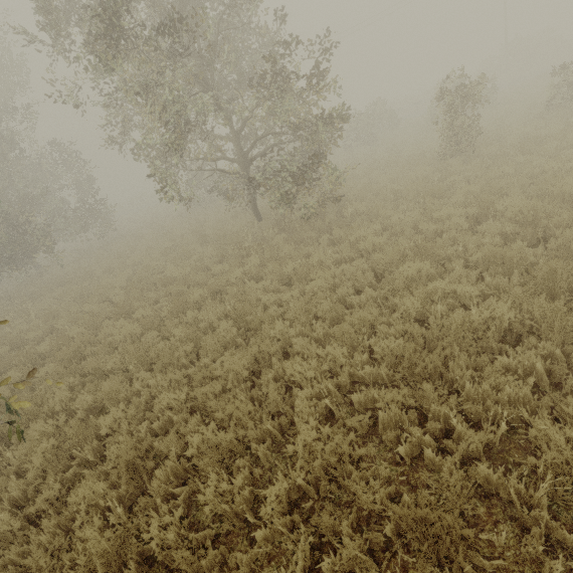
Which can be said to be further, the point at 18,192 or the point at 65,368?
the point at 18,192

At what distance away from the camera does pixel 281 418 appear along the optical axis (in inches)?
174

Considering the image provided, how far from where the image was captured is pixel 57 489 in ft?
14.9

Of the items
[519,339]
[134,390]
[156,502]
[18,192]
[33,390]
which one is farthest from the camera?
[18,192]

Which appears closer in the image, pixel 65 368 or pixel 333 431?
pixel 333 431

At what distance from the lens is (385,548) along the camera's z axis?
3.04 m

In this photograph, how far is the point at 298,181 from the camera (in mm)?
11349

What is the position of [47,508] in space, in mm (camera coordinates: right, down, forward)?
(-3346, 3106, 4429)

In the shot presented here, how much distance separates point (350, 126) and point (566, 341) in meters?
23.8

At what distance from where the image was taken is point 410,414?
3786 mm

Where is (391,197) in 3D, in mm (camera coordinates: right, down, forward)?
(3683, -3118, 11387)

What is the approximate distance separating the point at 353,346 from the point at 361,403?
3.85 feet

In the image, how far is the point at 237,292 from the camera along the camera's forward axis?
27.3 ft

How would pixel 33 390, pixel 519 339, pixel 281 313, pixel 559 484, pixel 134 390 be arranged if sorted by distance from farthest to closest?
1. pixel 33 390
2. pixel 281 313
3. pixel 134 390
4. pixel 519 339
5. pixel 559 484

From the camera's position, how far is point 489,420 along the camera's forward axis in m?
3.71

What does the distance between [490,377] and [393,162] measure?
1346 cm

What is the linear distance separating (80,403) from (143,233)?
18075 mm

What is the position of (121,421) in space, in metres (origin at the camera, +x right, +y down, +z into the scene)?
(-2.90, 2.37, 5.58)

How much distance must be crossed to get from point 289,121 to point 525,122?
36.9 feet

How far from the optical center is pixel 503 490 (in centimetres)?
307

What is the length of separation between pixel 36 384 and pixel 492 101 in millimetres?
29915

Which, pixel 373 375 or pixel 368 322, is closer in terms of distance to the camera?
pixel 373 375

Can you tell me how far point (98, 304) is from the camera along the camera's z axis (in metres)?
10.7
